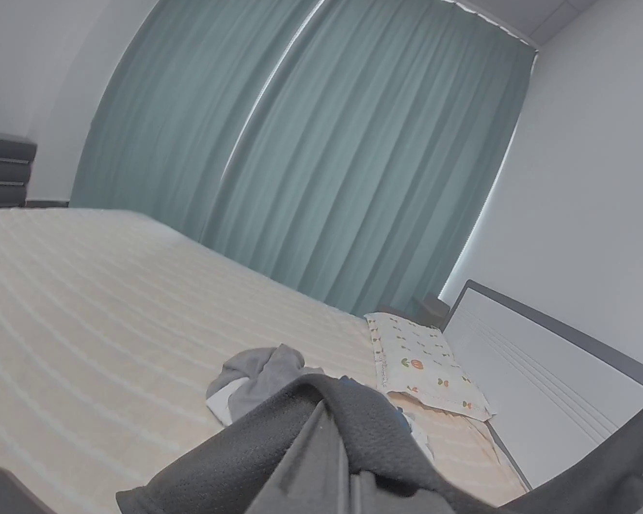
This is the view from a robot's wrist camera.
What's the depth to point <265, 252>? 5.6 feet
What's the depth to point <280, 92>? 5.1 feet
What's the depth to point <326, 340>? 3.1 feet
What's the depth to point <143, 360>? 1.5 feet
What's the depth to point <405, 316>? 5.1 feet
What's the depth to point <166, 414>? 1.2 feet
